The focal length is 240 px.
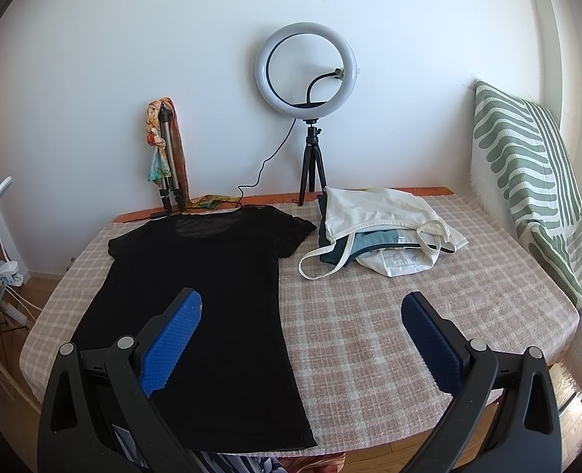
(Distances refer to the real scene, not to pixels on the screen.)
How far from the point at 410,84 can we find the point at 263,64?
1.384 ft

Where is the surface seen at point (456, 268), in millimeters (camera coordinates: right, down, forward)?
(316, 66, 384)

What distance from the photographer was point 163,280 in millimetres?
410

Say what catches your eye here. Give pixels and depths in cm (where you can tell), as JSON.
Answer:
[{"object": "pink-and-white checked cloth", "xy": [396, 289], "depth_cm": 36.4}, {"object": "ring light", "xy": [306, 67]}, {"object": "table", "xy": [377, 328], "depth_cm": 30.7}]

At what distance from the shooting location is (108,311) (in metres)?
0.337

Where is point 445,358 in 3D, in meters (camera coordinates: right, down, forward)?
(0.052, 0.043, 0.063)

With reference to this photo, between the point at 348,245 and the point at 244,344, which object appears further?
the point at 348,245

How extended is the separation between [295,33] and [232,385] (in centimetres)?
67.0

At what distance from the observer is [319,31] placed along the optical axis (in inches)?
15.53

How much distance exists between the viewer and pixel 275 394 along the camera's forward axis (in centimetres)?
23.3

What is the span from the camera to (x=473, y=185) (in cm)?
61.4

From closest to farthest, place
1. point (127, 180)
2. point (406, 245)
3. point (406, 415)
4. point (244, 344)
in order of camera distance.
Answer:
point (406, 415) → point (244, 344) → point (406, 245) → point (127, 180)

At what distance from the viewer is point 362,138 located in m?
0.639

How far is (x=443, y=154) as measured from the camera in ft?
2.183

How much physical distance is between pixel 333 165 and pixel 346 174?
5.2cm

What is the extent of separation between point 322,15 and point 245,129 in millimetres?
392

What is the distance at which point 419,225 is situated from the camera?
1.379ft

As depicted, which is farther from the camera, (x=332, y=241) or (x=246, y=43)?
(x=246, y=43)
